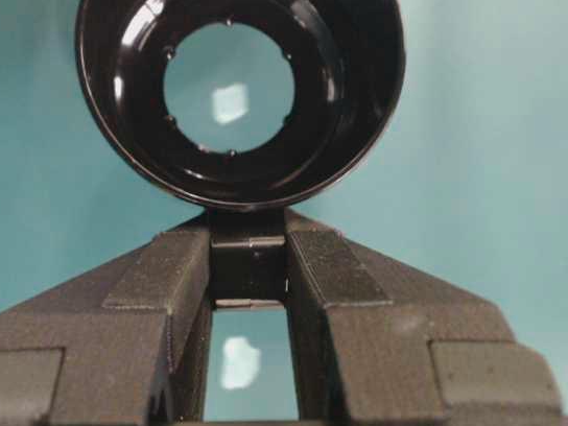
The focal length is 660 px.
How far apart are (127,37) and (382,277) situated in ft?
0.262

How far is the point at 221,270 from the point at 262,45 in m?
0.136

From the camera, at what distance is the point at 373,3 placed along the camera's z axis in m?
0.141

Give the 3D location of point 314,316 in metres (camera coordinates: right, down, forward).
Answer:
(0.005, 0.016, 0.103)

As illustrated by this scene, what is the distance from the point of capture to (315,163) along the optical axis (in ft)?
0.517

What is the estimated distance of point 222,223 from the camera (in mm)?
143

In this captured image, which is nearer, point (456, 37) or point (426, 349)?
point (426, 349)

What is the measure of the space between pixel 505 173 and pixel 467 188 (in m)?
0.016

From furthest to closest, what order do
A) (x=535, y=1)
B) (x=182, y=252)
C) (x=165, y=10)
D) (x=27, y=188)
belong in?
1. (x=535, y=1)
2. (x=27, y=188)
3. (x=165, y=10)
4. (x=182, y=252)

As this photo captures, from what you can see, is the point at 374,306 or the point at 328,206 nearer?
the point at 374,306

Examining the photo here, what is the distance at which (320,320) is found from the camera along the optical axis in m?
0.098

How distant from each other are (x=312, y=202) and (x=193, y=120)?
0.054 meters

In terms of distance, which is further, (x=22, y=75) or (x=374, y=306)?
(x=22, y=75)

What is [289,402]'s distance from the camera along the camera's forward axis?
0.241 metres

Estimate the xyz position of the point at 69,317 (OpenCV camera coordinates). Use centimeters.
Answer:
(-3.0, 1.5, 9.1)

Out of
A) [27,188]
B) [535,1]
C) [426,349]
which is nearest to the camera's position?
[426,349]

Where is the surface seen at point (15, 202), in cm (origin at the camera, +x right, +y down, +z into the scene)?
(-10.0, -0.4, 24.2)

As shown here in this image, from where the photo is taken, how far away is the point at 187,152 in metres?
0.161

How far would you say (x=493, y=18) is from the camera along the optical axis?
0.266m

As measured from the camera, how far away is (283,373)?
9.52 inches

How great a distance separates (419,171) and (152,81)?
13.1cm

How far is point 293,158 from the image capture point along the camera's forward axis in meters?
0.161

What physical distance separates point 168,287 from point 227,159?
0.062m
